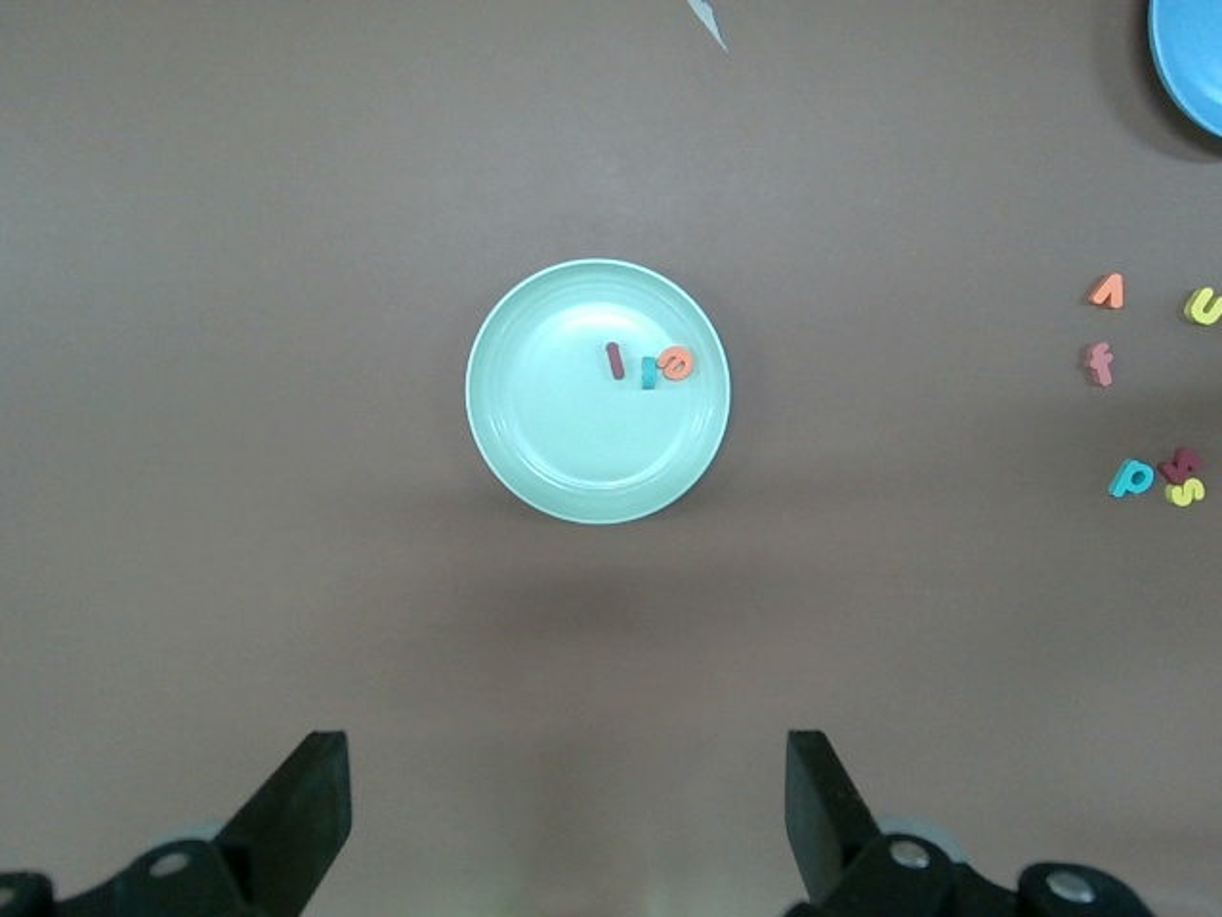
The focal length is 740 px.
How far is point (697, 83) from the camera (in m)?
0.53
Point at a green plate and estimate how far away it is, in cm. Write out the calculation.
Pixel: (596, 447)
Endpoints: (466, 391), (730, 391)
Apparent span = 730 - 466 = 264 px
Physical span ≈ 19.7 cm
Depth = focal length * physical span / apparent span = 740 * 19.7 / 264 = 55.2 cm
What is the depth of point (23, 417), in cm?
58.3
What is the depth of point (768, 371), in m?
0.57
